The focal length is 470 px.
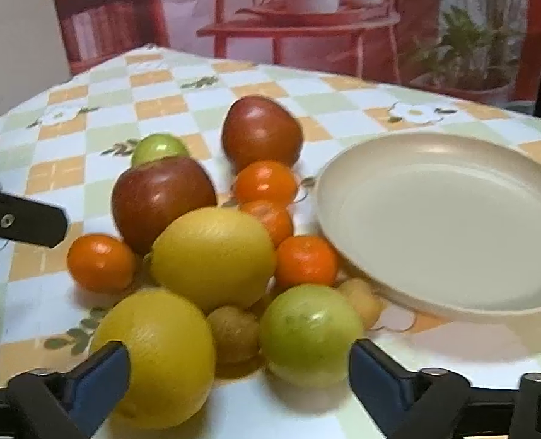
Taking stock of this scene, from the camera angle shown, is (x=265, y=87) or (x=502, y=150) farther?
(x=265, y=87)

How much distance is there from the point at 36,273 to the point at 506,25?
1.234 m

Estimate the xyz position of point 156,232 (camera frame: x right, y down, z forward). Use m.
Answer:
(-0.064, 0.007, 0.259)

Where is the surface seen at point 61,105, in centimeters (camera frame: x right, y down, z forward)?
(-25.5, -14.3, 52.7)

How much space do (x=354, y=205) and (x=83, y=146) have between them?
0.888 feet

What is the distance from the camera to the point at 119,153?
1.358 ft

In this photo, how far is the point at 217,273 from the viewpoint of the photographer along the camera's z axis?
8.80 inches

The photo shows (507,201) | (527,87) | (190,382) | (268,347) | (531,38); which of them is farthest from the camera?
(527,87)

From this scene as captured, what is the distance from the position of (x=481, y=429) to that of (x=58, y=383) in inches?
3.60

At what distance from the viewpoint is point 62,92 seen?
57.0 cm

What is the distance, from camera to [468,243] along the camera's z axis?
0.944 ft

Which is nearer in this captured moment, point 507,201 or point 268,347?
point 268,347

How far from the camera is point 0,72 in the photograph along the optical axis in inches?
43.45

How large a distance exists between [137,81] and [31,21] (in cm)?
74.0

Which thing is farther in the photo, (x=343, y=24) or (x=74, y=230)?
(x=343, y=24)

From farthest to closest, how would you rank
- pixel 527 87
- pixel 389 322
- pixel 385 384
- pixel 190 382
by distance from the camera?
pixel 527 87
pixel 389 322
pixel 190 382
pixel 385 384

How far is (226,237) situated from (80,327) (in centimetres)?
10.2

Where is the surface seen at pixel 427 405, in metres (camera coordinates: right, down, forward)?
(0.030, 0.035, 0.081)

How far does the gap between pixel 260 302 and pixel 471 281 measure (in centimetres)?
12.6

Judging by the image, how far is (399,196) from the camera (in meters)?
0.329

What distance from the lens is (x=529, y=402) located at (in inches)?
2.96

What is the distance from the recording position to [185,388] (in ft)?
0.588

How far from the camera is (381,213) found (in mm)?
315
